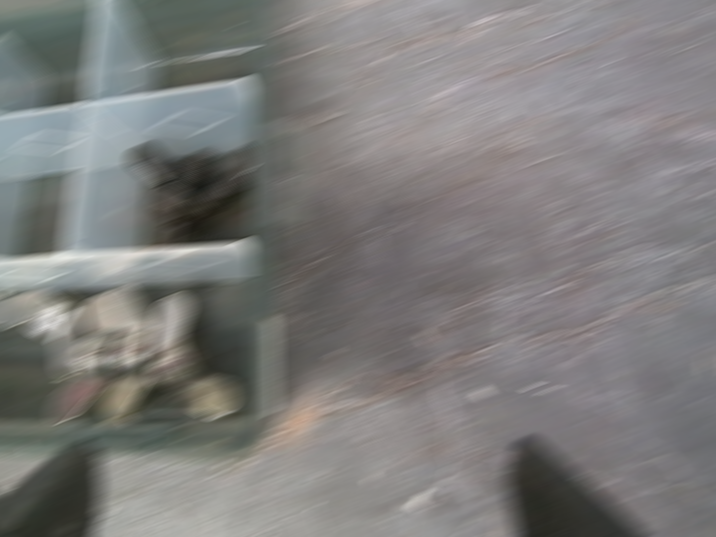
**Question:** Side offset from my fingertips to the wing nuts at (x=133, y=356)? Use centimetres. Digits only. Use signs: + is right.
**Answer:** -7.2

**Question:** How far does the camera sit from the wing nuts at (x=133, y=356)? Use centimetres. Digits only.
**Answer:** 18.6

